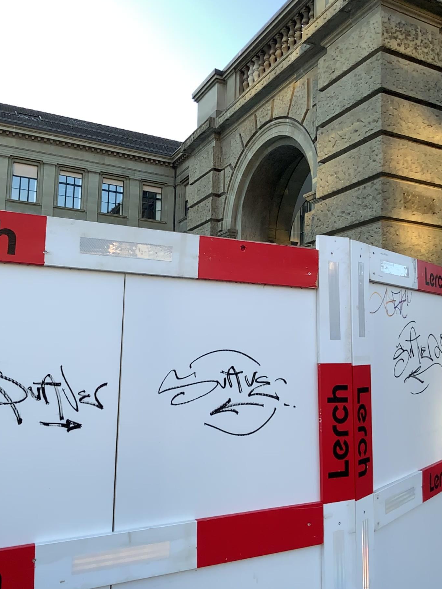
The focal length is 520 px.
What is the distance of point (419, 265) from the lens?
2522mm

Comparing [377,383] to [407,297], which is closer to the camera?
[377,383]

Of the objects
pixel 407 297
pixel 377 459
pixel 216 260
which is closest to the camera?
pixel 216 260

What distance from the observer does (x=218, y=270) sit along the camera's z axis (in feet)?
5.86

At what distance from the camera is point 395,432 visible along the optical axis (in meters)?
2.46

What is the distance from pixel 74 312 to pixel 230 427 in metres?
0.67

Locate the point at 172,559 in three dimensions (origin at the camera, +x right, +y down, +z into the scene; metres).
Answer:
(-0.16, 0.87, 1.71)

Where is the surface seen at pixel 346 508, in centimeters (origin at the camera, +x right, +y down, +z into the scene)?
(48, 82, 201)

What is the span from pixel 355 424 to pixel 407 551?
74 cm

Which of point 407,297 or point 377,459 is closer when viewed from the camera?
point 377,459

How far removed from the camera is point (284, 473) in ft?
6.08

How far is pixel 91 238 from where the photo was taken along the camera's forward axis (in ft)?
5.26

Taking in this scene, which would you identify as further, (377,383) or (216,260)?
(377,383)

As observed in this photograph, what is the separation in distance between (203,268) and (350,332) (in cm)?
75

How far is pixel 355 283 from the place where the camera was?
85.4 inches

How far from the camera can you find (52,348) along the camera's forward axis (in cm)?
157

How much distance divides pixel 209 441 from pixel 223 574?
43 centimetres

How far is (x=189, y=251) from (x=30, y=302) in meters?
0.53

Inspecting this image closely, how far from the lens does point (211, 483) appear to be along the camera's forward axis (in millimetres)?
1784

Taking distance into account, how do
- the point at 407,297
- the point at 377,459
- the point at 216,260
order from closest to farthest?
the point at 216,260 → the point at 377,459 → the point at 407,297

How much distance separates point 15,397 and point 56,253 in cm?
44

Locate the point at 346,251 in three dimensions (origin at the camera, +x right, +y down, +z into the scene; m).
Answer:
(0.51, -0.18, 2.14)

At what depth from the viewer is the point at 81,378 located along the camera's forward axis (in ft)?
5.29
